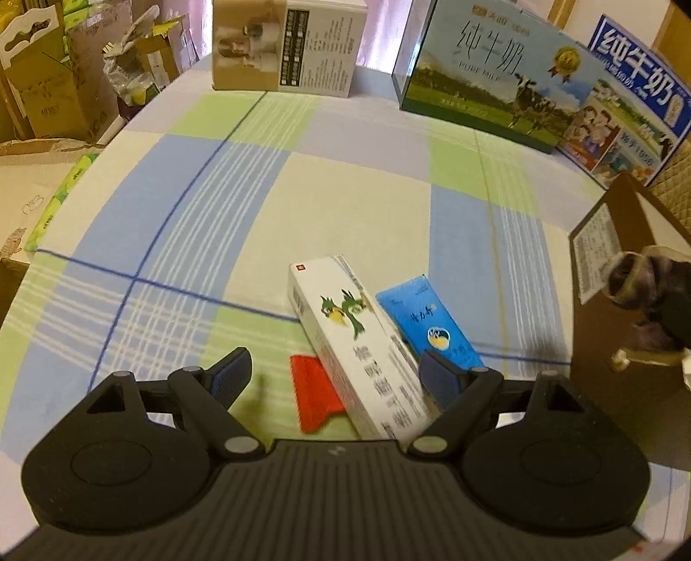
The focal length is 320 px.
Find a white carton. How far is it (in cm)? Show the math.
Location: (366, 359)
Edges: (324, 366), (395, 330)
Size in the image = √((395 − 324)² + (366 − 330)²) = 80 px
True size ≈ 4.4 cm
Distance = focal length × true size ÷ size in the image = 320 × 4.4 ÷ 80 = 17.6 cm
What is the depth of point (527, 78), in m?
0.319
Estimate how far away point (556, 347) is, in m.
0.237
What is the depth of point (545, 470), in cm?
4.5
